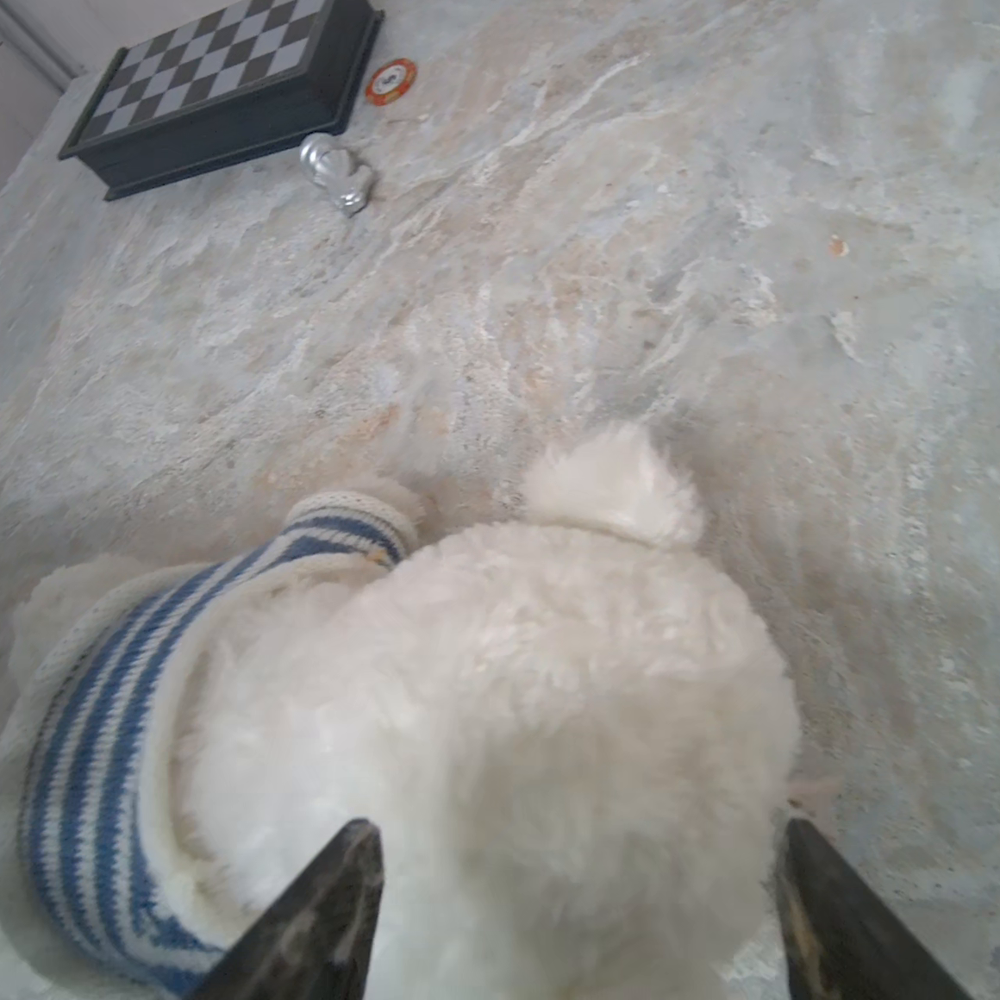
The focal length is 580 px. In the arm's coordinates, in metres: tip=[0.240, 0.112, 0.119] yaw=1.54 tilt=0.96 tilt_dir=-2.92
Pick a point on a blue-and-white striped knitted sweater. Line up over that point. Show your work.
Blue-and-white striped knitted sweater: pixel (92, 872)
Spot straight below the gripper: (589, 851)
Error right in the picture ≈ -0.136 m
Error up in the picture ≈ -0.005 m
Picture right, in the arm's axes = (cos(yaw), sin(yaw)) = (cos(1.54), sin(1.54)) = (0.031, 1.000)
Picture up, in the arm's axes = (-sin(yaw), cos(yaw)) = (-1.000, 0.031)
Move = error right · picture right + error up · picture up = -0.136 · (0.031, 1.000) + (-0.005) · (-1.000, 0.031) = (0.001, -0.136) m
New position = tip + move = (0.240, 0.112) + (0.001, -0.136) = (0.241, -0.024) m
Length of the move = √(0.001² + (-0.136)²) = 0.136 m
Lined up before the move (within 0.02 m)? 0.136 ≥ 0.02, so no
